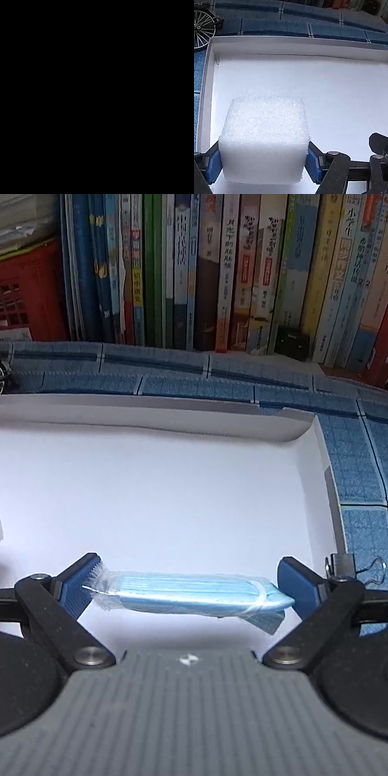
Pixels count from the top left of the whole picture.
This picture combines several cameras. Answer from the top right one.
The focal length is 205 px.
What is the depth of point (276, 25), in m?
0.306
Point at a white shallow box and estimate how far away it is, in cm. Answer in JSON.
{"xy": [307, 45], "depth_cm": 25.9}
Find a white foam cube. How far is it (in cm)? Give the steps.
Position in the image: (263, 136)
Endpoints: (218, 140), (309, 140)
Apparent size = 309 - 218 = 91 px
Physical size ≈ 5.7 cm
Depth = focal length × physical size / apparent size = 205 × 5.7 / 91 = 12.8 cm
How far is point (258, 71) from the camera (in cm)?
25.3
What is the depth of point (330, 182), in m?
0.074
